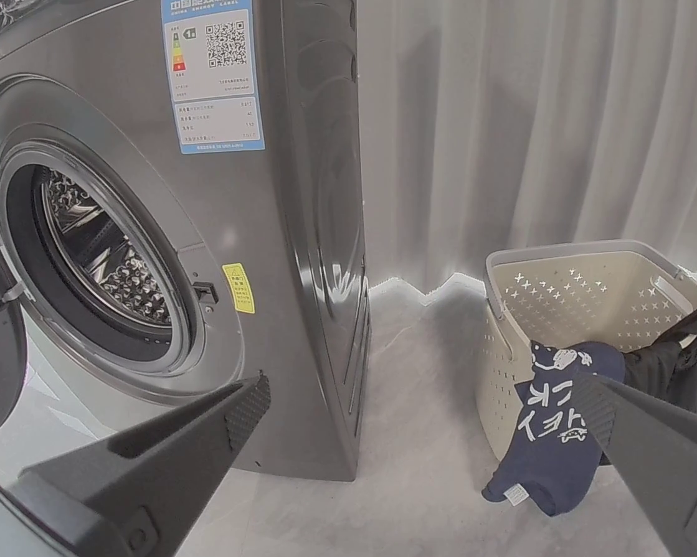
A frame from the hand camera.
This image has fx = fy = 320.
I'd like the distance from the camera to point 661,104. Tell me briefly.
The camera's distance to point 661,104 comes out to 49.8 centimetres.

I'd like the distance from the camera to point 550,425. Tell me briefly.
The camera's distance to point 550,425 comes out to 33.7 centimetres.

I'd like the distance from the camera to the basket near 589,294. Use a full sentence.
The camera's distance to the basket near 589,294 comes out to 56.6 centimetres.

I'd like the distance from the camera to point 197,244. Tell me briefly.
The camera's distance to point 197,244 comes out to 27.5 centimetres.

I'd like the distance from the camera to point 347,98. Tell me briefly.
The camera's distance to point 347,98 comes out to 41.6 centimetres.

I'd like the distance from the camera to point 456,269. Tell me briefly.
The camera's distance to point 456,269 comes out to 100.3 centimetres.

